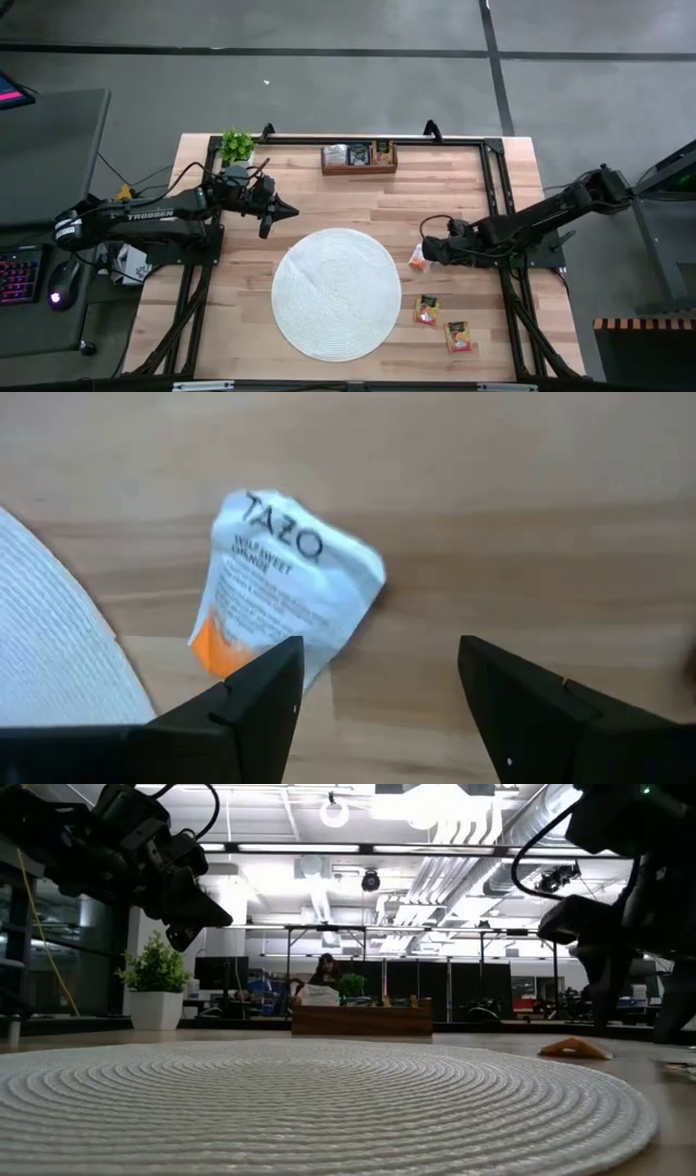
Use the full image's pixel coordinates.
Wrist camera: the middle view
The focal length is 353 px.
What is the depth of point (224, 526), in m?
0.124
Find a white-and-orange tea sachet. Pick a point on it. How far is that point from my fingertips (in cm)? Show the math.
Where the fingertips would meet: pixel (387, 650), depth ≈ 10.9 cm
White-and-orange tea sachet: pixel (289, 599), depth ≈ 12.3 cm
Ahead = object depth - fingertip depth = 12.3 - 10.9 = 1.4 cm
Right of the fingertips ≈ -3.3 cm
Down from the fingertips ≈ -1.5 cm
Straight-line distance = √(ahead² + right² + down²) = √(1.4² + (-3.3)² + (-1.5)²) = 3.9 cm
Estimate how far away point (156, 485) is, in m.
0.134
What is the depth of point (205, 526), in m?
0.133
